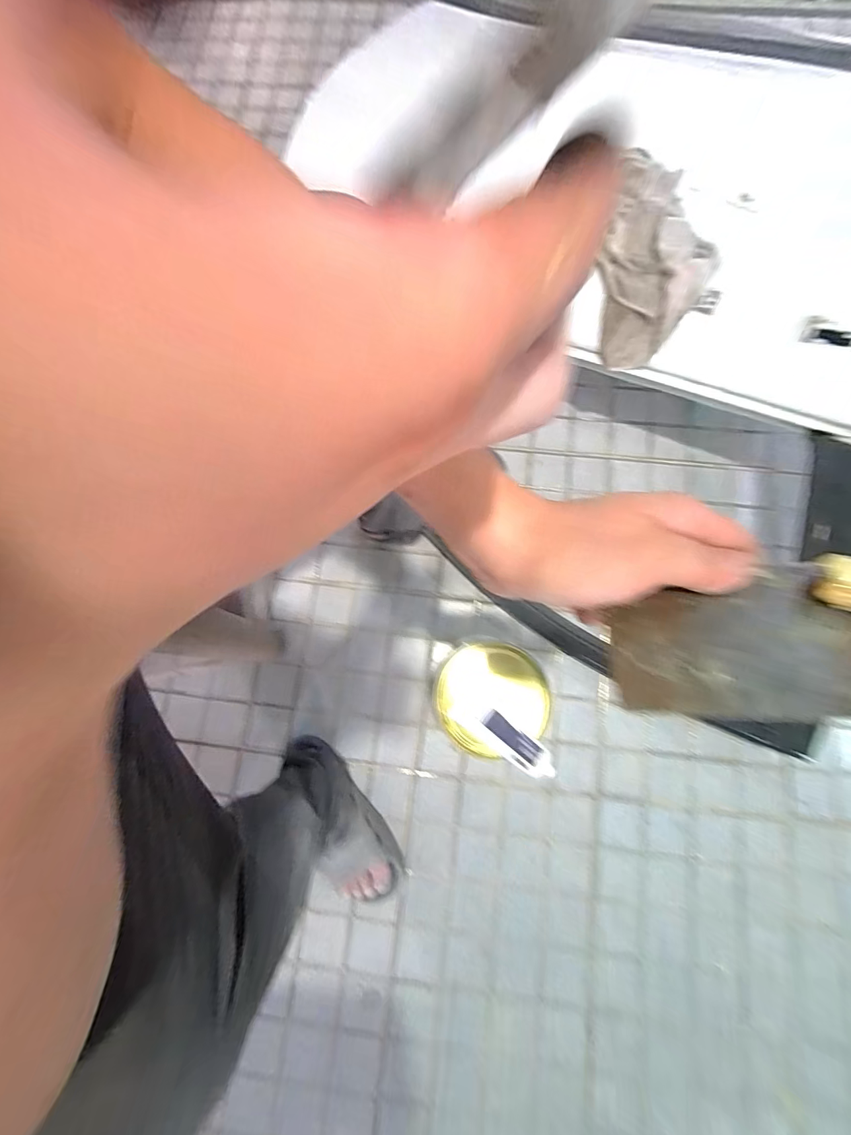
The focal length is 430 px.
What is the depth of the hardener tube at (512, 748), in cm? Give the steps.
Edge pixels: (478, 719), (554, 775)
Real span ≈ 12.1 cm
Span in the image = √((554 - 478)² + (775 - 719)²) = 94 px
Depth = focal length · real span / span in the image = 430 · 12.1 / 94 = 55.4 cm
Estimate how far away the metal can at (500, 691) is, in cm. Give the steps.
Edge pixels: (432, 701), (551, 701)
Real span ≈ 18.2 cm
Span in the image = 551 - 432 = 119 px
Depth = focal length · real span / span in the image = 430 · 18.2 / 119 = 65.8 cm
